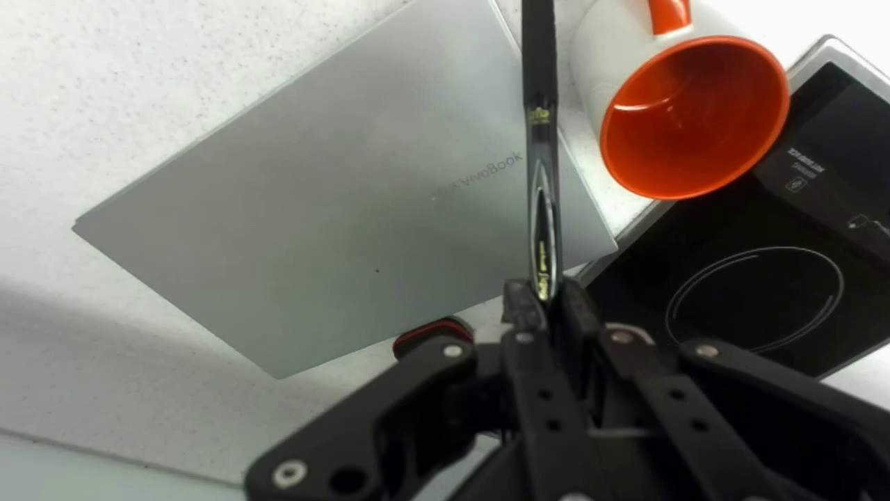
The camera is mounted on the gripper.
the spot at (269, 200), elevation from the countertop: 1.6 centimetres
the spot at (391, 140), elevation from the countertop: 1.6 centimetres
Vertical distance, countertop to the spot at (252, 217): 1.5 centimetres
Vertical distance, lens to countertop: 31.6 centimetres
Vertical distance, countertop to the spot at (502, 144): 1.6 centimetres
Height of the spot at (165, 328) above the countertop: 0.0 centimetres
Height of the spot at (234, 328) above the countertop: 1.6 centimetres
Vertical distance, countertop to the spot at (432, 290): 1.7 centimetres
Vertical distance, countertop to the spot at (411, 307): 1.7 centimetres
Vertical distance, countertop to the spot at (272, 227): 1.6 centimetres
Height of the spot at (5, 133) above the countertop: 0.0 centimetres
